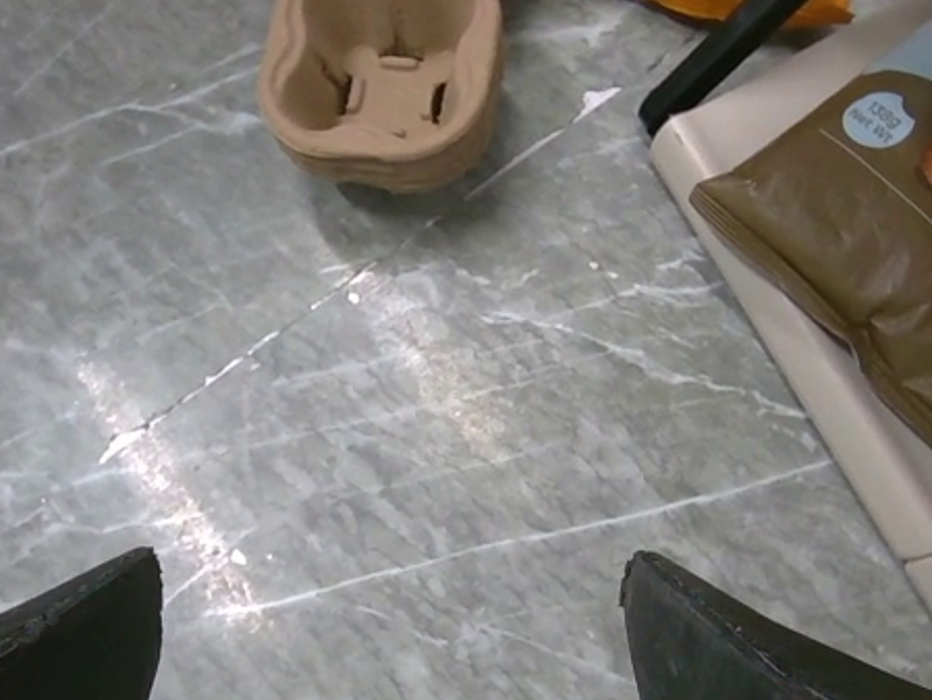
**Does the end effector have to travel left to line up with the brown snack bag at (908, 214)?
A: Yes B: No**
B

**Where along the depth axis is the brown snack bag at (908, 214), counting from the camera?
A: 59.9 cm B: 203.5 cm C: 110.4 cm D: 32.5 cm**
D

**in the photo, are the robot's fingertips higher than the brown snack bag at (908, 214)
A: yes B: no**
B

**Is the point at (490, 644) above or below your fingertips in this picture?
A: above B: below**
B

